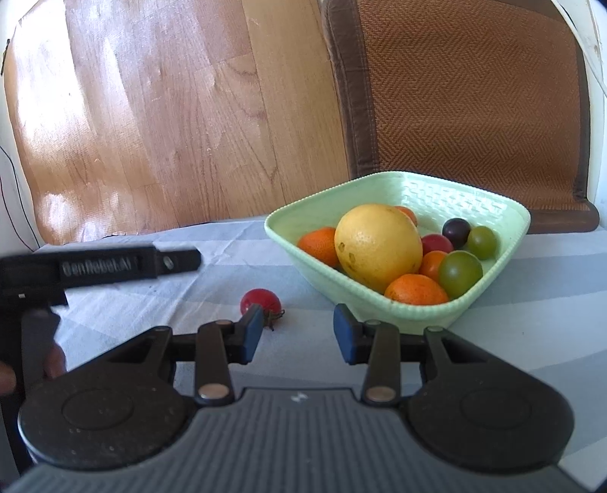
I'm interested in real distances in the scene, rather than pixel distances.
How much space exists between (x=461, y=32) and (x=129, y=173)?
506mm

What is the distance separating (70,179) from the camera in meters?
0.42

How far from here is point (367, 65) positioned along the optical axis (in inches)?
9.97

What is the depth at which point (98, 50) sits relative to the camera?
285mm

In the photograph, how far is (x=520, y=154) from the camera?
0.26 meters

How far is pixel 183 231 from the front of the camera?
0.40 metres

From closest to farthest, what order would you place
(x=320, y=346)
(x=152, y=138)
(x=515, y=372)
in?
1. (x=515, y=372)
2. (x=320, y=346)
3. (x=152, y=138)

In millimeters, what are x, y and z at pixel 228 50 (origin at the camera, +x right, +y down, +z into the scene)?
(-85, -237, 280)

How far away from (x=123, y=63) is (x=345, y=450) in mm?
485

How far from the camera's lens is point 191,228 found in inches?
15.78

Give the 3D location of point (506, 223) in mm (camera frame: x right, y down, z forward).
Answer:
(170, -17, 185)

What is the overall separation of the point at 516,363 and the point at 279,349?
148mm

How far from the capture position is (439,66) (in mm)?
238

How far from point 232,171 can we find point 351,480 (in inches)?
14.75

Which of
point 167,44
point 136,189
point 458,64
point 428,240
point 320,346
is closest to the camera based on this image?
point 320,346

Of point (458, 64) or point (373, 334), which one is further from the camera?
point (458, 64)

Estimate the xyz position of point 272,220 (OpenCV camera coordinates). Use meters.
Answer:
(-0.021, -0.019, 0.227)

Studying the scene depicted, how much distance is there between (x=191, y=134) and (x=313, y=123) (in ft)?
0.55

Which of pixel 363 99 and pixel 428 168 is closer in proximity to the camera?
pixel 363 99

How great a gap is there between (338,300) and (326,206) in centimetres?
11.0

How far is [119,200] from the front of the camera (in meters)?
0.42

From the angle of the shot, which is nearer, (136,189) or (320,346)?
(320,346)

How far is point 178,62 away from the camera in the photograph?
0.29 m
